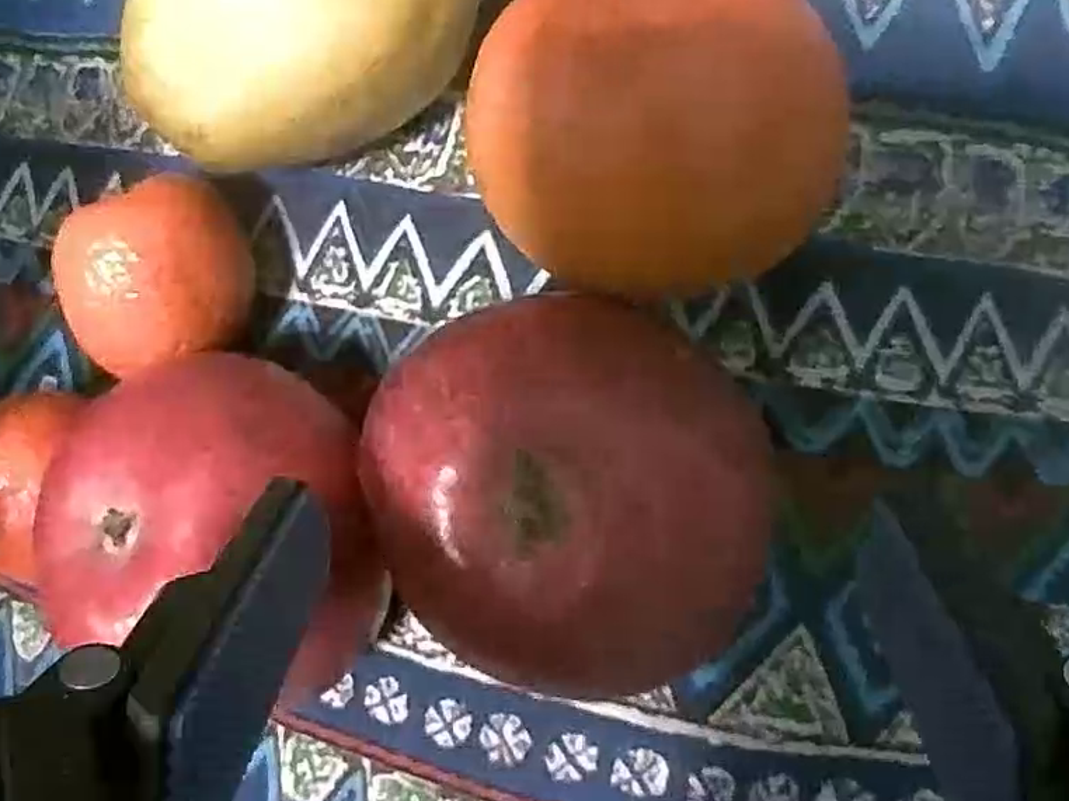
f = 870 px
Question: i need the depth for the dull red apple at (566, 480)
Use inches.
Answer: About 4.6 in from the camera.

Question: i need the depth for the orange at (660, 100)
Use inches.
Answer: About 5.0 in from the camera.

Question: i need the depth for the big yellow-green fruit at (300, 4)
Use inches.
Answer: About 5.6 in from the camera.

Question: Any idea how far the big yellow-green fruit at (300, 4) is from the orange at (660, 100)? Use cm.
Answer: Somewhere around 6.7 cm.

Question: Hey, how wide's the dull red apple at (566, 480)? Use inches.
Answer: I'd say 2.4 in.

